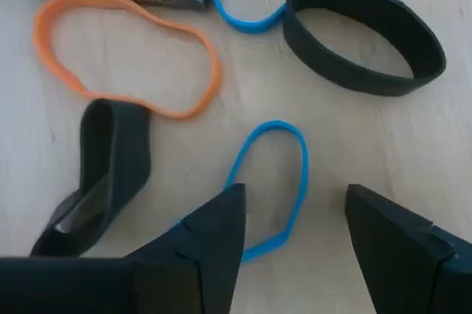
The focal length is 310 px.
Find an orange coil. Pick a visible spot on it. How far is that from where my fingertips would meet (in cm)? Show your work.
Where the fingertips would meet: at (296, 198), depth ~ 11.0 cm
Orange coil: at (68, 1), depth ~ 11.6 cm
Forward = object depth - fingertip depth = 11.6 - 11.0 = 0.6 cm
Right of the fingertips ~ -8.5 cm
Down from the fingertips ~ -7.3 cm
Straight-line distance = sqrt(forward**2 + right**2 + down**2) = sqrt(0.6**2 + (-8.5)**2 + (-7.3)**2) = 11.2 cm
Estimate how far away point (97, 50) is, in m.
0.115
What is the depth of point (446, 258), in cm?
5.9
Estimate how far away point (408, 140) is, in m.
0.109
